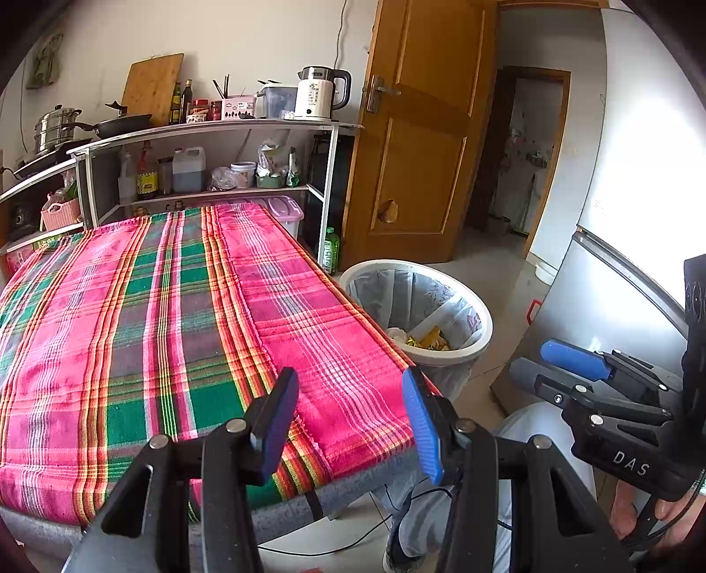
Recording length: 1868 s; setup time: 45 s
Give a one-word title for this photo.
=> Kitchen
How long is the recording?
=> 1868 s
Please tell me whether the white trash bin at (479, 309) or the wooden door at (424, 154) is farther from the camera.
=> the wooden door
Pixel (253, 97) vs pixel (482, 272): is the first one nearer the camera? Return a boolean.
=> true
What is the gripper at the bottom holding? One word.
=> Nothing
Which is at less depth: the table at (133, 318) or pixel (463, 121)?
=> the table at (133, 318)
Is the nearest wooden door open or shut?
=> It is open
